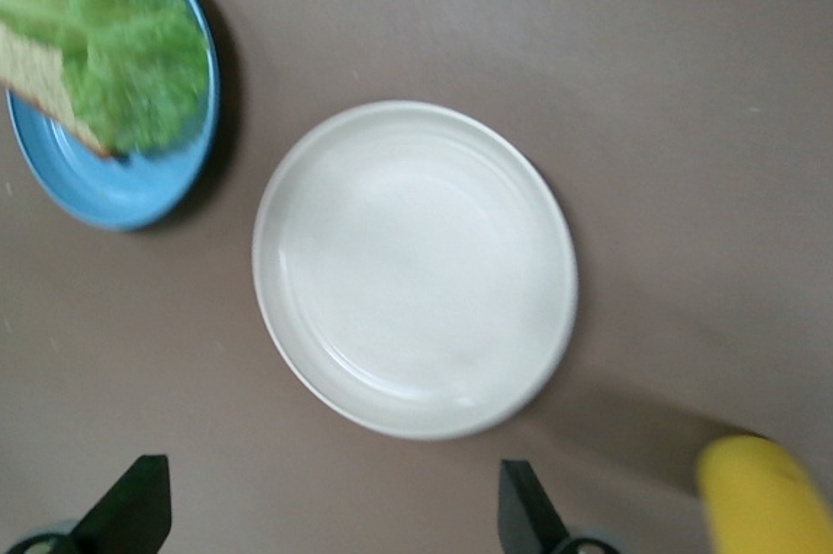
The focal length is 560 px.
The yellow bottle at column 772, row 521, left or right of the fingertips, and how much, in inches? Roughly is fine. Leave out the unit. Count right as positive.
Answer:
7
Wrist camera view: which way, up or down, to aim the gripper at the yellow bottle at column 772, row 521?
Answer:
down
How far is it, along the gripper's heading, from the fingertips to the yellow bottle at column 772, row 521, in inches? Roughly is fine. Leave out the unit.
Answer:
2
